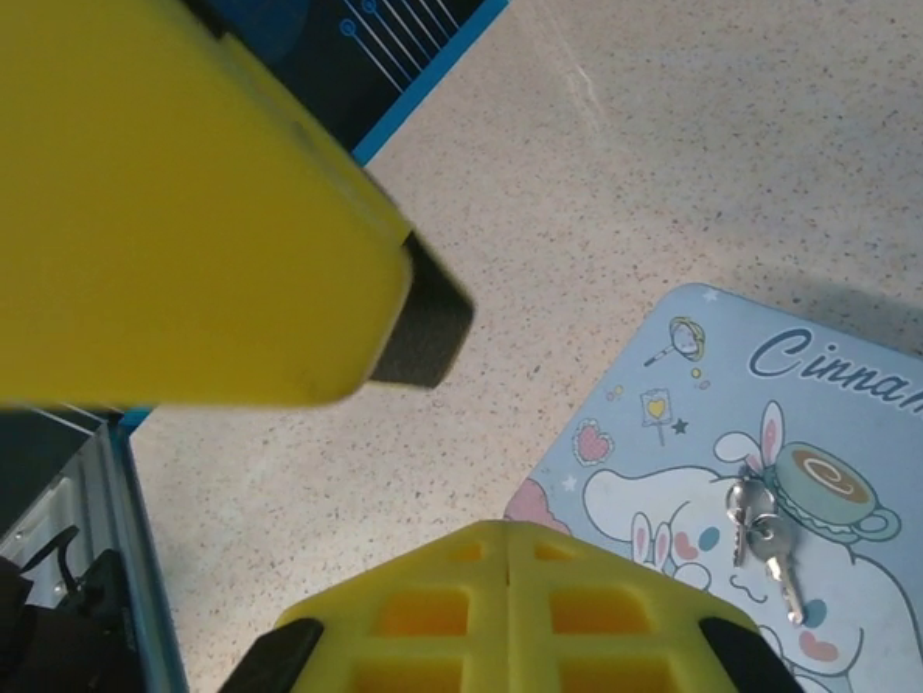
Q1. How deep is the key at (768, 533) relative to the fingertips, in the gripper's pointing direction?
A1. ~6.8 centimetres.

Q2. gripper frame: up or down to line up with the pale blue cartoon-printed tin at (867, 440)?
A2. Down.

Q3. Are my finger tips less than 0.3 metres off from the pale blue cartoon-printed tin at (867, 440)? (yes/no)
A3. Yes.

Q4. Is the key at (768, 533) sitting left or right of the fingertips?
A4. Right.

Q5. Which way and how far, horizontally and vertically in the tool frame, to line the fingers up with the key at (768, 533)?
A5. 7.9 centimetres to the right, 6.5 centimetres down.

